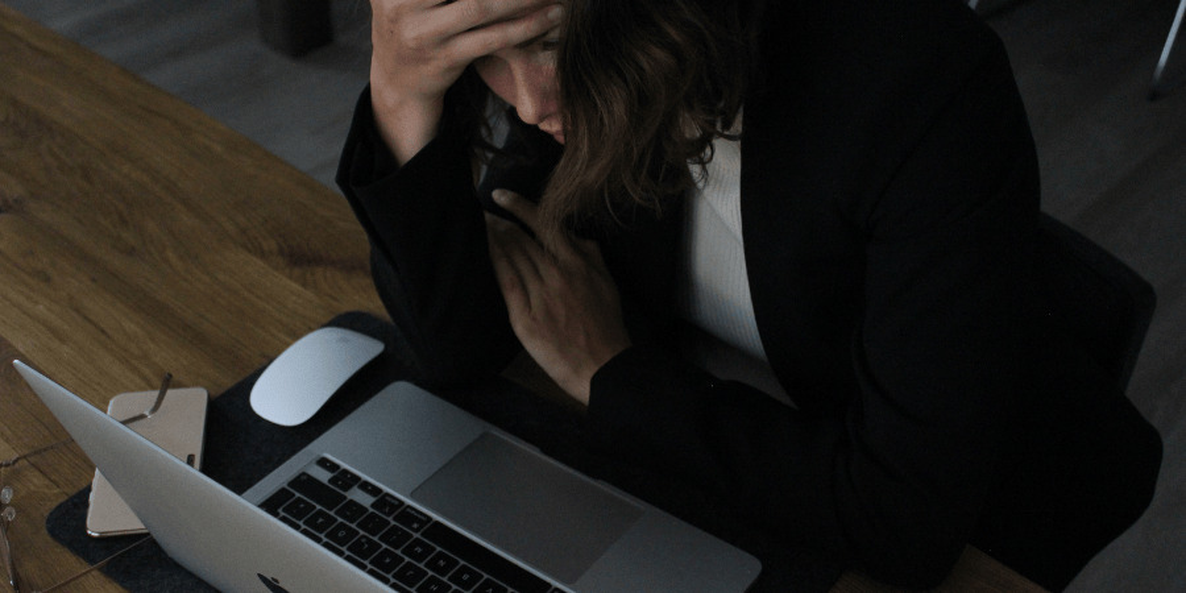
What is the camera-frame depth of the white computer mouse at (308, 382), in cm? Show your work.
Opposite edges: (261, 418), (355, 330)
Physical size parallel to the image plane ≈ 11.7 cm
Size in pixels = √((355 - 261)² + (418 - 330)²) = 129 px
Focal length ≈ 1050 px
Depth = focal length × physical size / size in pixels = 1050 × 11.7 / 129 = 95.2 cm
